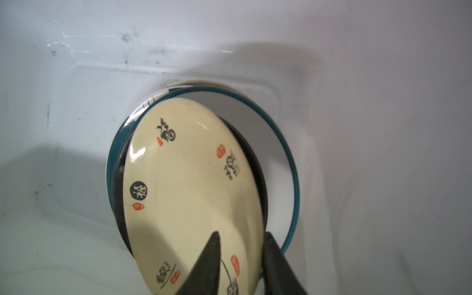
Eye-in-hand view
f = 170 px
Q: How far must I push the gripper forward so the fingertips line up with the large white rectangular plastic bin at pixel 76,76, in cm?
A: 18.8 centimeters
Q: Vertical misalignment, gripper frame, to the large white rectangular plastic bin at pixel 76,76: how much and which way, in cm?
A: up: 6.6 centimeters
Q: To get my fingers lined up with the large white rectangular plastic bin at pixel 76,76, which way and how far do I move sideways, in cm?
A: left: 23.2 centimeters
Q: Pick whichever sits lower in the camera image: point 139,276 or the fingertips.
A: point 139,276
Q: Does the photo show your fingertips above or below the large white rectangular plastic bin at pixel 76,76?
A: below
